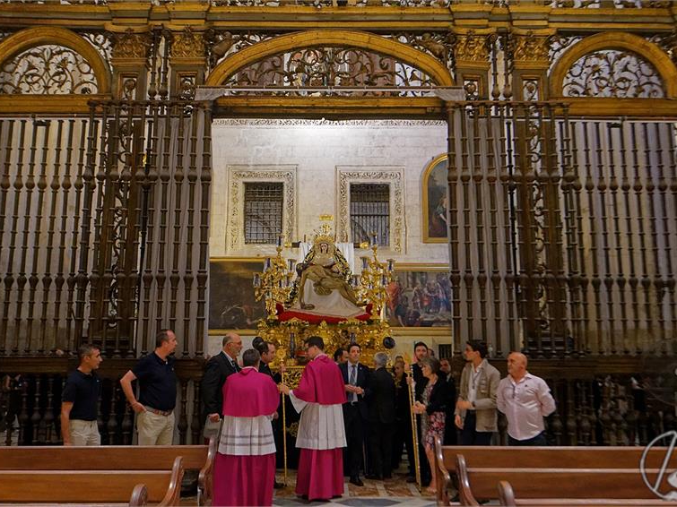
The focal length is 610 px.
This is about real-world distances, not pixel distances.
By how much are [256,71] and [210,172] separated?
1664 mm

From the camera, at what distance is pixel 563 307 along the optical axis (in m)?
7.36

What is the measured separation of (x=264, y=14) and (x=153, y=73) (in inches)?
66.6

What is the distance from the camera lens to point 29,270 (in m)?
8.51

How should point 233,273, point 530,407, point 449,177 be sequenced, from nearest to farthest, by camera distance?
point 530,407, point 449,177, point 233,273

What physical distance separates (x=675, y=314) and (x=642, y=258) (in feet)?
2.59

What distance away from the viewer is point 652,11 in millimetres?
8362

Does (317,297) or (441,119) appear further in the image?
(317,297)

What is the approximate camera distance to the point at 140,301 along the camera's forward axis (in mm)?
7258

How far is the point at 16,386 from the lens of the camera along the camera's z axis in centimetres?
723

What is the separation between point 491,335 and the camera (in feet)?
23.9

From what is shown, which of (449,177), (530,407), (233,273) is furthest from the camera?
(233,273)

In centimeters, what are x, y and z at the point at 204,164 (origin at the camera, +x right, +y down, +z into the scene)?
(-170, -114, 774)

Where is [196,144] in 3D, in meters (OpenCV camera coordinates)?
(-1.82, -1.40, 7.79)

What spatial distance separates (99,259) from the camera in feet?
24.1

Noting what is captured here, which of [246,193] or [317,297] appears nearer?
[317,297]

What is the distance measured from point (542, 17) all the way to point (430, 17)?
4.94 feet

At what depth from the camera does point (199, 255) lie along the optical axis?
7528 millimetres

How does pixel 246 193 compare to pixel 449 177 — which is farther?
pixel 246 193

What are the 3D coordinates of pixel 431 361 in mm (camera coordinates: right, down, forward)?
(999, 1159, 6555)

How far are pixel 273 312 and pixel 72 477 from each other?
282 inches

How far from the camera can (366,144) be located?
52.1ft

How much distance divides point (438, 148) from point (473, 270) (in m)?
8.96
